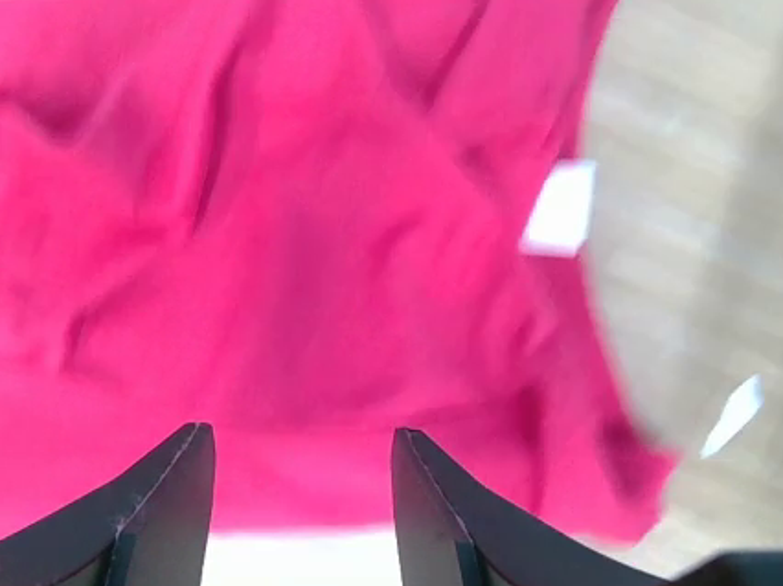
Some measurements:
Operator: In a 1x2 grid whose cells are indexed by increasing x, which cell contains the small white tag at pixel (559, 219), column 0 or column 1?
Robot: column 1
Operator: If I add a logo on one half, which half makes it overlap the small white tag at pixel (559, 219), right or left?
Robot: right
